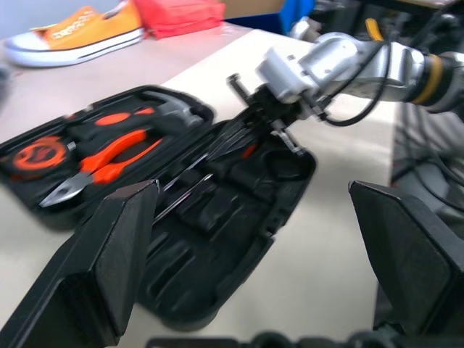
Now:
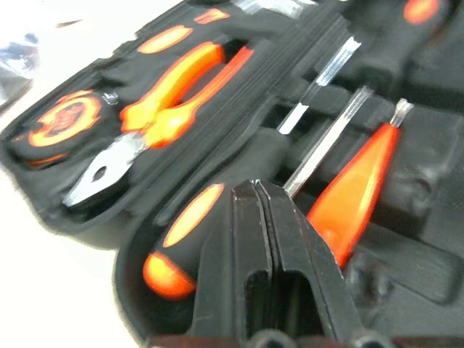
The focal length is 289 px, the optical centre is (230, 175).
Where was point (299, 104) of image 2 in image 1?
[177, 176]
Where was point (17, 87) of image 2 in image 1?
out of view
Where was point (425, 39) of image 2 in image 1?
[241, 158]
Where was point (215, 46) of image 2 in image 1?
[142, 132]
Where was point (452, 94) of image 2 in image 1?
[243, 186]
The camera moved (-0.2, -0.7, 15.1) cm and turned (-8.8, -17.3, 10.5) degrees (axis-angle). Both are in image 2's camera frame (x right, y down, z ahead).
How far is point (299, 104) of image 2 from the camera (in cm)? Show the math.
Match in image 1: (177, 176)
Lens distortion: small
Without the rotation = (177, 176) rotated by (8.8, 17.3, -10.5) degrees = (262, 133)
Disparity in x = 262 - 299 = -37 px
Pixels from centre = 262 - 230 = 32 px
Depth = (focal length * move right - pixels from centre * move ahead) / disparity = (289 * (-0.2) - 32 * 15.1) / (-37) = (-57.8 - 483.2) / (-37) = -541 / (-37) = 14.6 cm
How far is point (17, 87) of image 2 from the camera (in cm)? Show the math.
Match in image 1: out of view, so can't triangulate
Estimated depth: about 25.3 cm
